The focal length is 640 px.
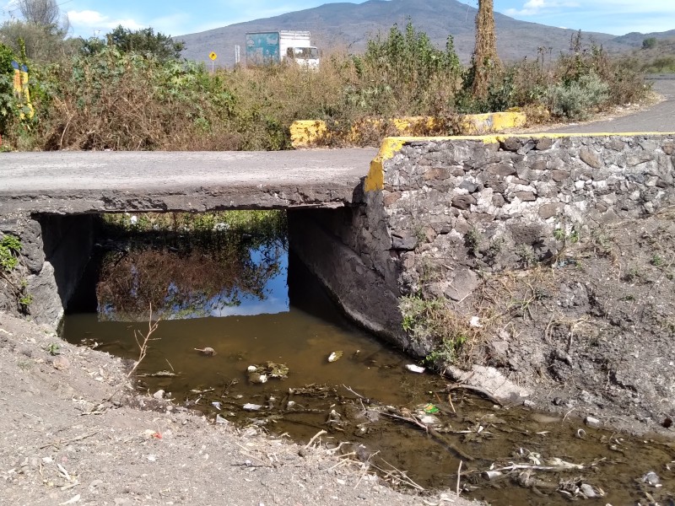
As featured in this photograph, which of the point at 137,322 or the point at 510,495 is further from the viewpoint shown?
the point at 137,322

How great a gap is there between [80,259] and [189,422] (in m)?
4.91

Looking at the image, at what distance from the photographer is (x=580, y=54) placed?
12.3 metres

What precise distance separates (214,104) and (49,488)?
1051 centimetres

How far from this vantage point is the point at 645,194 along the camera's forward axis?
6172 millimetres

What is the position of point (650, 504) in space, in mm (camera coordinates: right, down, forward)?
(1808, 1453, 3670)

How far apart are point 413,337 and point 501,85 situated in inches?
286

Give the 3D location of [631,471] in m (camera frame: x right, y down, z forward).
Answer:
(1.86, 1.39, 4.03)

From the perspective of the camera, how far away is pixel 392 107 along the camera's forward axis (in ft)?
36.3

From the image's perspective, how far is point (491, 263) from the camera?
589 centimetres

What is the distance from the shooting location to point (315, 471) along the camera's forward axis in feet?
12.1

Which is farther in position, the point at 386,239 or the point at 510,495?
the point at 386,239

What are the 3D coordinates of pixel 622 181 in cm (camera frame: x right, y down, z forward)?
(274, -69, 613)

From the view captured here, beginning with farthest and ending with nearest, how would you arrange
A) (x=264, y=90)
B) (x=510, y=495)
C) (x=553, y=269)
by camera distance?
(x=264, y=90) → (x=553, y=269) → (x=510, y=495)

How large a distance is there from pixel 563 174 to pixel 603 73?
24.9 ft

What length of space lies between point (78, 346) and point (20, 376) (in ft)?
5.90

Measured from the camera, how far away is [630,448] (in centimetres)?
430

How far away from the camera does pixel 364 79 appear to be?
1212cm

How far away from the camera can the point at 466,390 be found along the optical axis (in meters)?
5.23

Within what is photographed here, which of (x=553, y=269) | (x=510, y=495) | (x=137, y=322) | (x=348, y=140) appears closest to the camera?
(x=510, y=495)

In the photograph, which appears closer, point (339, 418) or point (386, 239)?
point (339, 418)

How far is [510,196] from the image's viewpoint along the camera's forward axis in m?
5.94

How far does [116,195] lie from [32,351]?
181 cm
